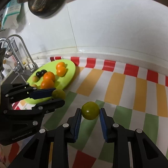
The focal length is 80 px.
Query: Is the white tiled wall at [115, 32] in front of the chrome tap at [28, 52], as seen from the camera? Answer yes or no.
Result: Yes.
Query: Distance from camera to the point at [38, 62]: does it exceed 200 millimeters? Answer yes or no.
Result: Yes.
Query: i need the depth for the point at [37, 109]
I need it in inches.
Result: Maybe 3.8 inches.
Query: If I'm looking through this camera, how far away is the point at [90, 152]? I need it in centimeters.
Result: Approximately 9.8 centimeters.
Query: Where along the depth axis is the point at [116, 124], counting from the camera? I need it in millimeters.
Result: 73 millimeters.
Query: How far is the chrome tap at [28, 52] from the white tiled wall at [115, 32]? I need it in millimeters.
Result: ~371 millimeters
